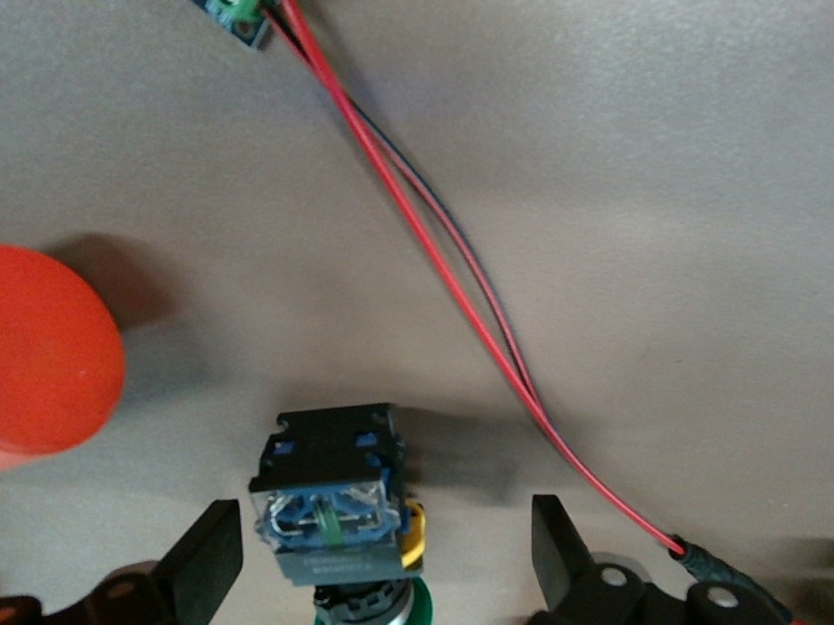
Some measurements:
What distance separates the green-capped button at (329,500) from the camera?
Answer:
12.4 centimetres
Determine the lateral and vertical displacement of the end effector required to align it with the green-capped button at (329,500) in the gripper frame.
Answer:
left 1.2 centimetres, up 2.1 centimetres
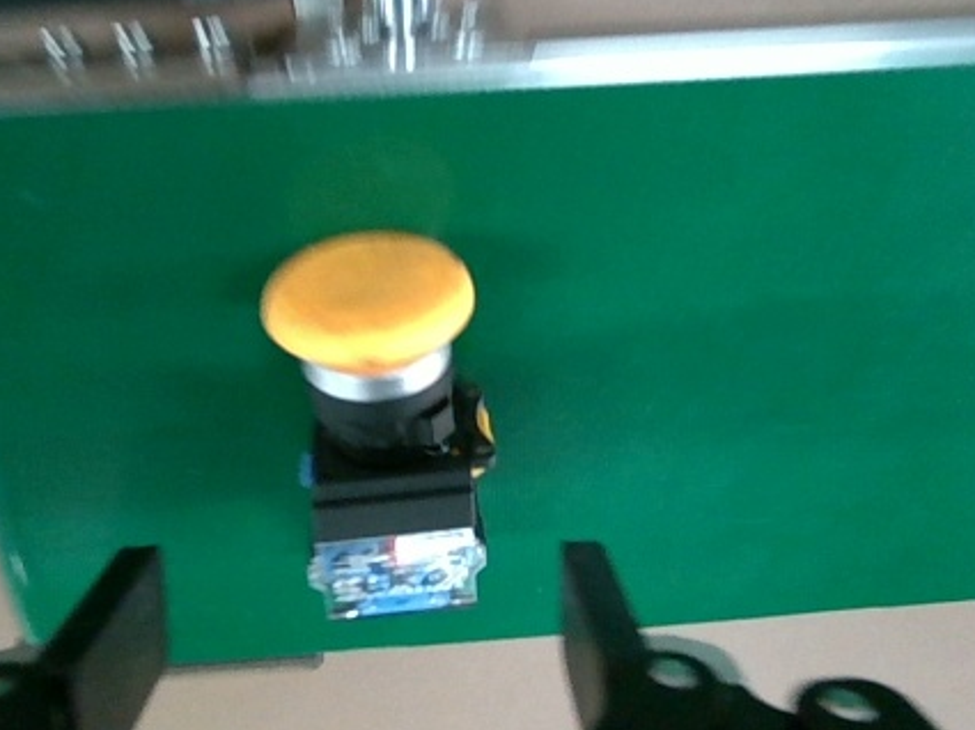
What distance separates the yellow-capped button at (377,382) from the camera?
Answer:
17.2 centimetres
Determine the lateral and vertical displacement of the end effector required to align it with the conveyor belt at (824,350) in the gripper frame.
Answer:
right 10.0 centimetres, up 3.6 centimetres
